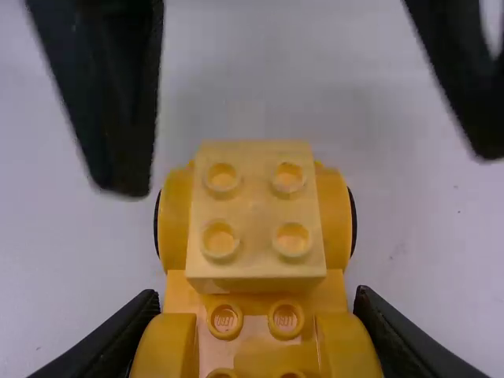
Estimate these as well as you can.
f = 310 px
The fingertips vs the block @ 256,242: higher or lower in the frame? lower
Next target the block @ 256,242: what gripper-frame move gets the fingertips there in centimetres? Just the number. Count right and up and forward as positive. 0.0, 3.0, -0.9
